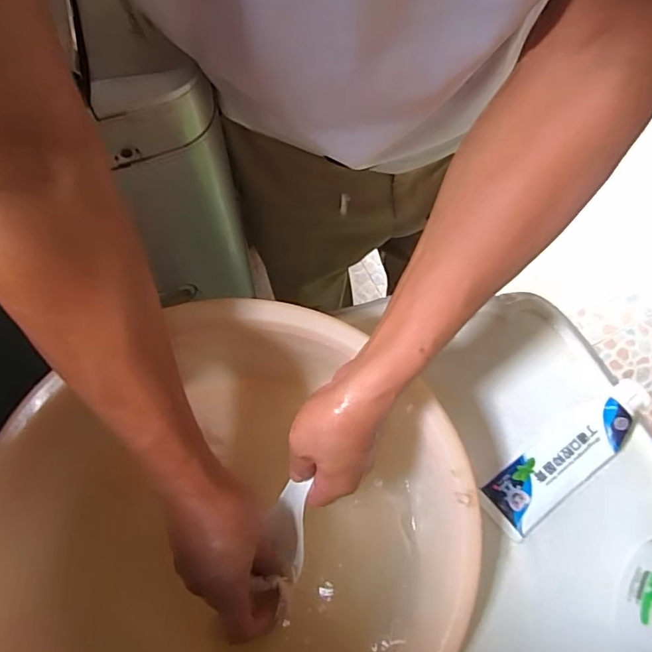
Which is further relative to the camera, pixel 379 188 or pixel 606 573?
pixel 379 188

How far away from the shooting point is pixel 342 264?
0.70 metres

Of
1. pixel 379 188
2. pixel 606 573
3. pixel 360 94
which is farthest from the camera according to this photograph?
pixel 379 188

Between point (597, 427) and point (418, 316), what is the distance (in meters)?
0.25

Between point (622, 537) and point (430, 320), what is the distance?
11.89 inches

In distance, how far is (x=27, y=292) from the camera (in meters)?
0.27

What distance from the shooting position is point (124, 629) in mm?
397

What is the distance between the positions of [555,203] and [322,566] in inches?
13.71

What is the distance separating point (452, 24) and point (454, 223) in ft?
0.34

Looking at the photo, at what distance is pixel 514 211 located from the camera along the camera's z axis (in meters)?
0.29

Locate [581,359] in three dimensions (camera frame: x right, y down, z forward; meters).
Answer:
(0.245, 0.034, 0.481)

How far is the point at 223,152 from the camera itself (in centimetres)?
51.6

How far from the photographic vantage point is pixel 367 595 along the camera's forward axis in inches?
17.18

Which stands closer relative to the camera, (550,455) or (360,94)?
(360,94)

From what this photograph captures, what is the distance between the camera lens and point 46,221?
25.9 centimetres

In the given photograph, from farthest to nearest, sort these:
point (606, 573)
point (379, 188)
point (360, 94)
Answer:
point (379, 188)
point (606, 573)
point (360, 94)

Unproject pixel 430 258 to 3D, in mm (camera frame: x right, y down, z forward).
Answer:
(66, -41, 316)

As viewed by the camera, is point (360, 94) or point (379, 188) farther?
point (379, 188)

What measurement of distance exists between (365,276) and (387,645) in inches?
42.04

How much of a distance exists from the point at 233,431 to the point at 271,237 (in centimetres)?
26.4

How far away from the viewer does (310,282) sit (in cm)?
75.6

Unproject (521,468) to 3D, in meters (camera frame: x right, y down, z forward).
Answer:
(0.175, 0.129, 0.448)

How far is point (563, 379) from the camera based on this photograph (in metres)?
0.47
